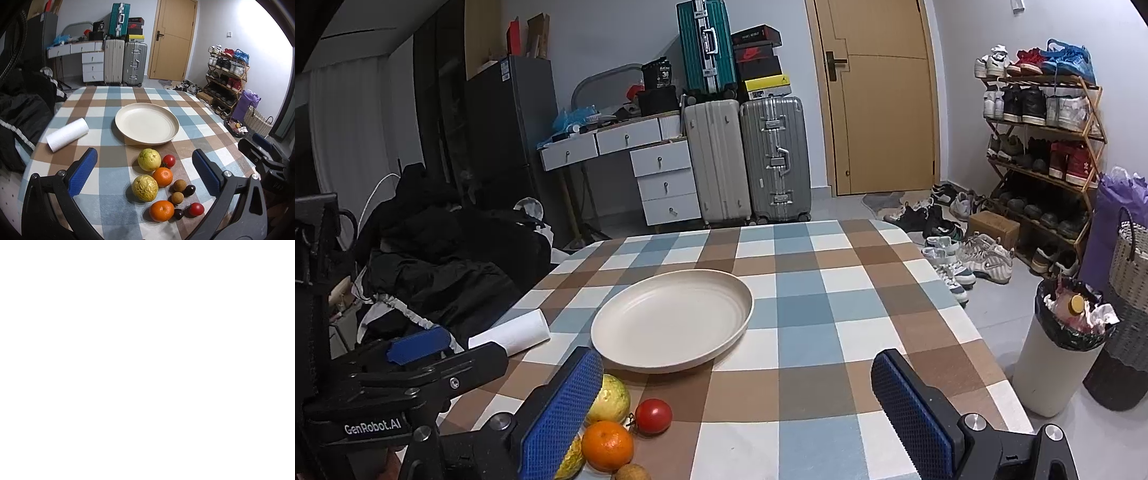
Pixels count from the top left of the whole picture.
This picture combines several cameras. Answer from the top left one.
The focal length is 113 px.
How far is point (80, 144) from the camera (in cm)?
28.4
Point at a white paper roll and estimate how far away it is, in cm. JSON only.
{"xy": [67, 134], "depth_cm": 25.3}
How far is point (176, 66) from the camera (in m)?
2.745
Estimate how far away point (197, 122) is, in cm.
46.2
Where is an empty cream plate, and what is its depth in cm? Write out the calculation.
Position in the image: (147, 123)
Edges: (115, 123), (179, 125)
Size in pixels = √((179 - 115)² + (125 - 123)²) = 64 px
Real size ≈ 21.8 cm
Depth = focal length × real size / size in pixels = 113 × 21.8 / 64 = 38.5 cm
